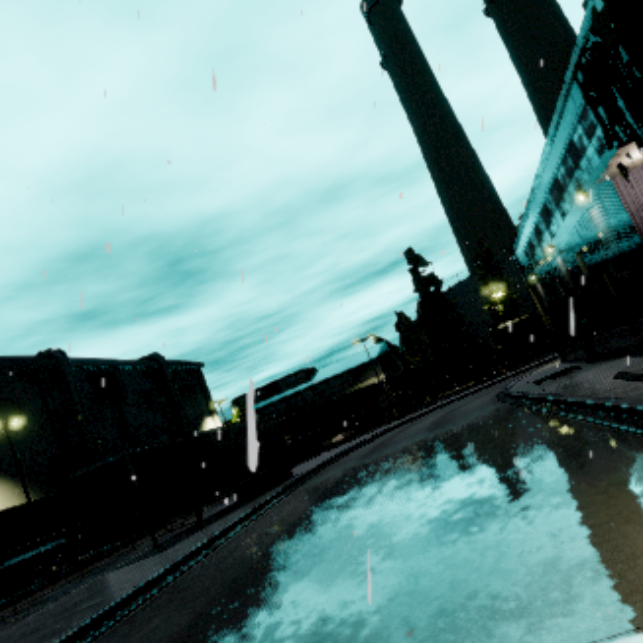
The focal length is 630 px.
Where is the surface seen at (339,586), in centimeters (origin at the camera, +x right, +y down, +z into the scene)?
(24, 362, 849)

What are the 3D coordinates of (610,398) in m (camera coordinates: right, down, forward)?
(6.44, 1.74, 13.96)

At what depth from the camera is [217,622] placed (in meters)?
9.32

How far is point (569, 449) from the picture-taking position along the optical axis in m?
11.6

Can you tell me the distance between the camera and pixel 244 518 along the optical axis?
74.9 feet

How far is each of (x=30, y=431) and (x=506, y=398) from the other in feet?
116

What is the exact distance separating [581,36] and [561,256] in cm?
1461

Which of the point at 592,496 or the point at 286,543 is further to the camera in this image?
the point at 286,543

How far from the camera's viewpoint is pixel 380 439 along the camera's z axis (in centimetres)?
4280

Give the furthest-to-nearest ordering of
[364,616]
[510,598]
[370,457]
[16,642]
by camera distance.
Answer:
[370,457] > [16,642] > [364,616] > [510,598]

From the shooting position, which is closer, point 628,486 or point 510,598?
point 510,598

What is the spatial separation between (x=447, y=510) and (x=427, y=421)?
30.8 meters

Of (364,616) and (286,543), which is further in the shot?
(286,543)

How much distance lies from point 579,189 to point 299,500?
48.1ft

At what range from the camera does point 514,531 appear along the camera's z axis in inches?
303

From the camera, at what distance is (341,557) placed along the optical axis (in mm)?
10318

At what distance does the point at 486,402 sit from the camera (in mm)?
36218

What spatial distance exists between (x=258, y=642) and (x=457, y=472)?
25.7ft

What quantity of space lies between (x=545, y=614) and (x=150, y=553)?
2078 centimetres

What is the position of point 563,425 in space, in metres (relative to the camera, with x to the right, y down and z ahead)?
(5.74, 2.51, 14.86)

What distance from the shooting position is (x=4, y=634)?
16.4 m

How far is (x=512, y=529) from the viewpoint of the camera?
783cm

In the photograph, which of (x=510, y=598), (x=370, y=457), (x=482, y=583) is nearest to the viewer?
(x=510, y=598)
